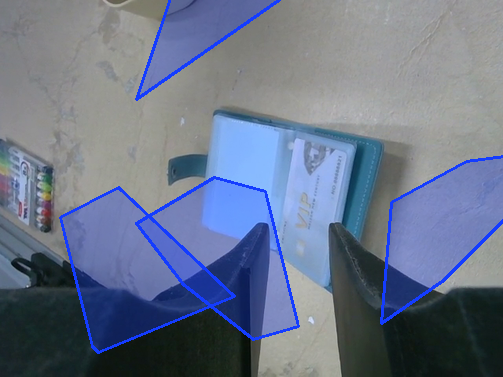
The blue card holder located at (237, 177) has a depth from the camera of 27.2 centimeters.
